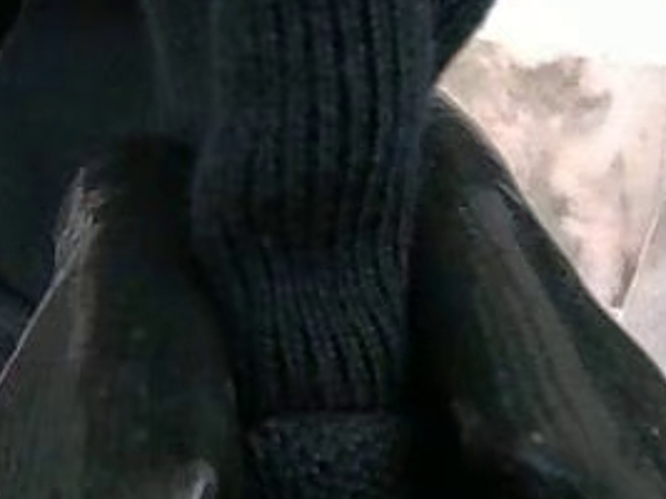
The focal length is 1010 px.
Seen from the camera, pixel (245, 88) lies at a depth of 6.0 cm.
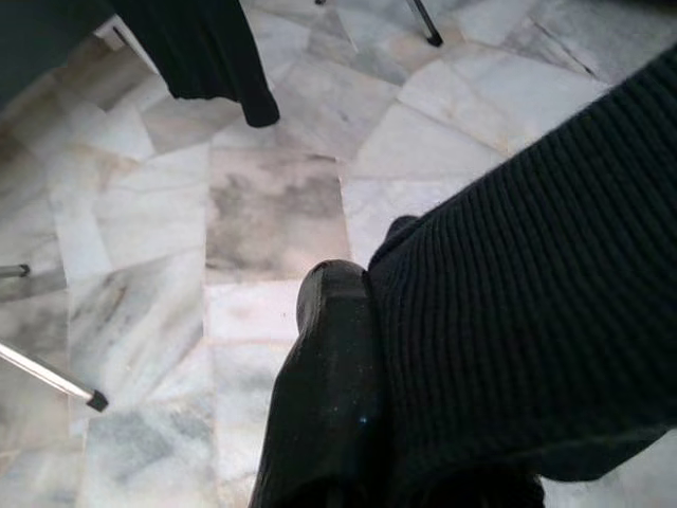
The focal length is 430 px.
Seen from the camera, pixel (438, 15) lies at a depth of 96.3 cm.
